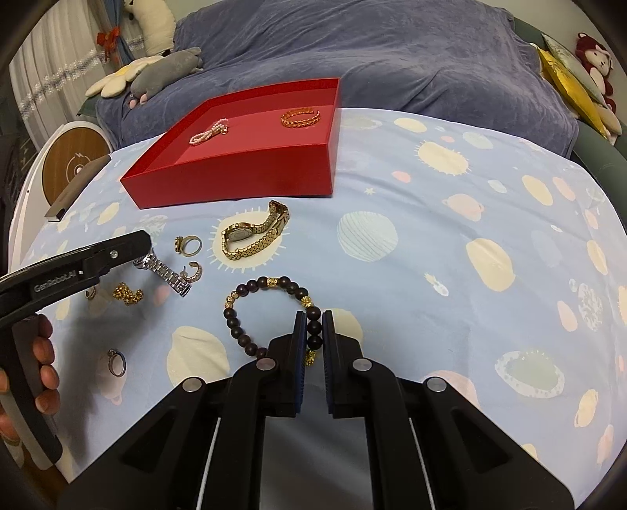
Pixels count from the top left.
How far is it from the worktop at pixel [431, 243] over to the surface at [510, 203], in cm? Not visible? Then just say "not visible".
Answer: ~12.5 cm
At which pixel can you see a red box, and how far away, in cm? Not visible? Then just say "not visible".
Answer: [243, 173], 18.9 cm
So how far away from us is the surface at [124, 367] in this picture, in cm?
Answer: ~12.7 cm
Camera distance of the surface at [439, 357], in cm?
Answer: ~11.8 cm
